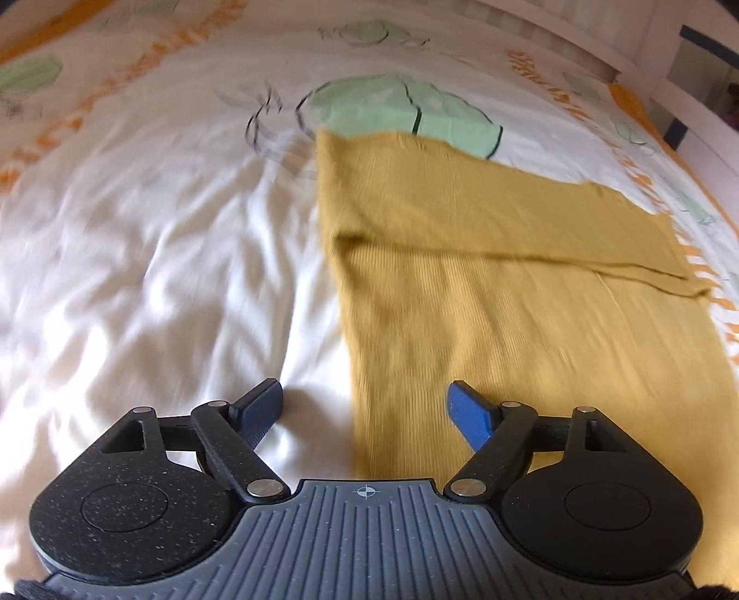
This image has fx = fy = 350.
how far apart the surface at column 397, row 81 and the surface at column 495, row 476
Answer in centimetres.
50 cm
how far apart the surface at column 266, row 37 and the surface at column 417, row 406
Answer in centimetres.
71 cm
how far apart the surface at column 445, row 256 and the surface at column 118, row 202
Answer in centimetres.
23 cm
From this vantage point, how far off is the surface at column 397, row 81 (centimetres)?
41 cm
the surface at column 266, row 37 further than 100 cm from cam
No
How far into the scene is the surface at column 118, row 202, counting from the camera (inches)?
7 in
